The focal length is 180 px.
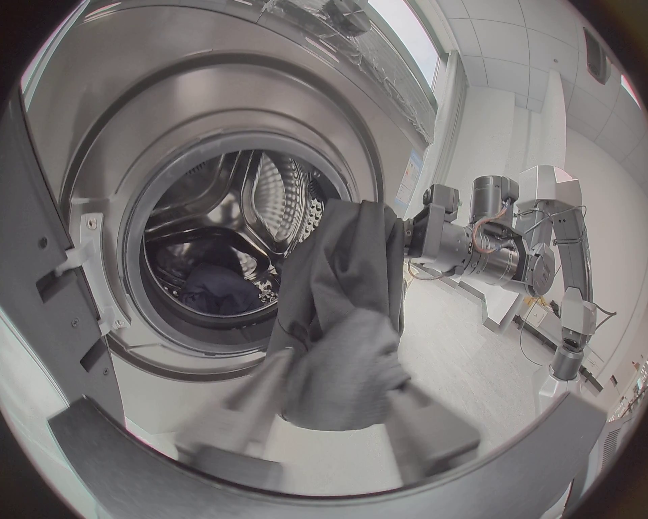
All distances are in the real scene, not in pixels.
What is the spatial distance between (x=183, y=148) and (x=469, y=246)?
271 mm

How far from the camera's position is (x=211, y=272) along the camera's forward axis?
33.8cm

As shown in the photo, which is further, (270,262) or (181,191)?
(270,262)

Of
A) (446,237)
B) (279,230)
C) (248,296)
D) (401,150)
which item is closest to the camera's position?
(446,237)

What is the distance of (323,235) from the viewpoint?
0.136 metres

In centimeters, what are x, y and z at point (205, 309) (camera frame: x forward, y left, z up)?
(31.8, 24.7, -10.7)

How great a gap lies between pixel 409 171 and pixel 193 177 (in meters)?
0.459

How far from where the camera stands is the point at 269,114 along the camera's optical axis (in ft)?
0.430

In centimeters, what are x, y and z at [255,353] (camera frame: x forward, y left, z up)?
(27.6, 12.1, -16.7)

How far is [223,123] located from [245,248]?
0.408 meters

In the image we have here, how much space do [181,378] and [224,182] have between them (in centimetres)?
41.0

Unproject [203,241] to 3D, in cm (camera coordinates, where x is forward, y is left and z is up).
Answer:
(40.2, 31.2, 4.4)

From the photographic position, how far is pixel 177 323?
18.1 cm

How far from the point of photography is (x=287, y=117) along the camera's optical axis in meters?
0.141

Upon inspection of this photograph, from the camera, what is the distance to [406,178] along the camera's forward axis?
0.295 m

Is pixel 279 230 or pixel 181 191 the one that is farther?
pixel 279 230

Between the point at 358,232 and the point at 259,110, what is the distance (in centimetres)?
14.2

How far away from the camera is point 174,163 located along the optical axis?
0.100 metres

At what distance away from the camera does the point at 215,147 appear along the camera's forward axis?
0.114m

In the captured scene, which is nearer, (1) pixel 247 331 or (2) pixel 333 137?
(2) pixel 333 137

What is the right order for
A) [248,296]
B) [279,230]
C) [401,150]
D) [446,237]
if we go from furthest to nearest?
1. [279,230]
2. [248,296]
3. [401,150]
4. [446,237]

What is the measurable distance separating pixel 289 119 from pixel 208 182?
0.316 m

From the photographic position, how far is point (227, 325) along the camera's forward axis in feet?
0.923
